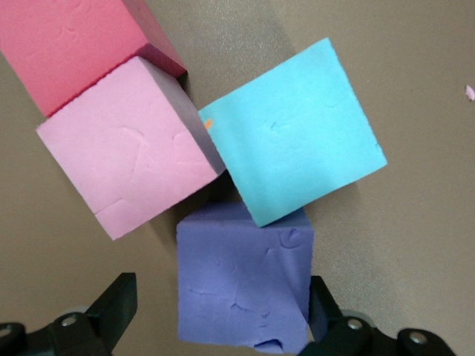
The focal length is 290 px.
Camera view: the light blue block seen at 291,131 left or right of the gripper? Right.
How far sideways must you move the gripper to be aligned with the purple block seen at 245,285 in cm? 1.3 centimetres right.
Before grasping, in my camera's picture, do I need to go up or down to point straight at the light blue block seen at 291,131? Up.
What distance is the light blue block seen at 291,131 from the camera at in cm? 12.2 centimetres.
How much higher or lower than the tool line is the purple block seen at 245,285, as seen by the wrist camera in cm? 1.6 centimetres up.
